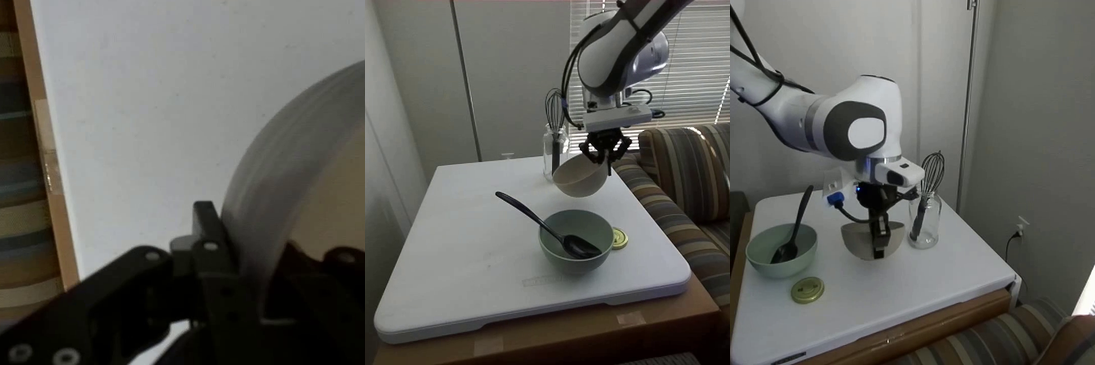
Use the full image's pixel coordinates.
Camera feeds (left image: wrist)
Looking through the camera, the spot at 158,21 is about 233 mm away.
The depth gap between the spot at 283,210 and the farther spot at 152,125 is 137 mm.
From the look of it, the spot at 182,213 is 266 mm from the camera.
